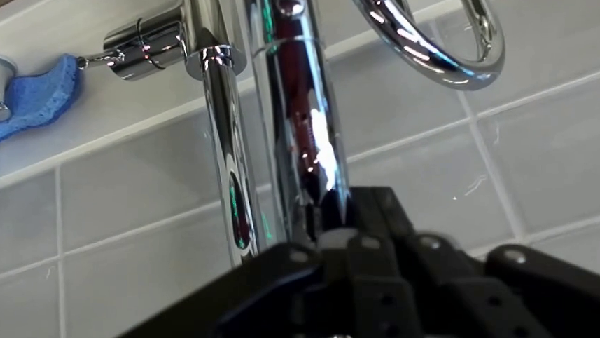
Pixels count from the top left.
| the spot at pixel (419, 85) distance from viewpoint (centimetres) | 44 |
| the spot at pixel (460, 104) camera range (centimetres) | 43 |
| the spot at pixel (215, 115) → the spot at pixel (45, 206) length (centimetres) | 24 |
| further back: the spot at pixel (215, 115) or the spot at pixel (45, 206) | spot at pixel (45, 206) |
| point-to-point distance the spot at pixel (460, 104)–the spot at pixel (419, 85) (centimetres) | 4 |
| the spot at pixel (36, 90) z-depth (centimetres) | 54 |
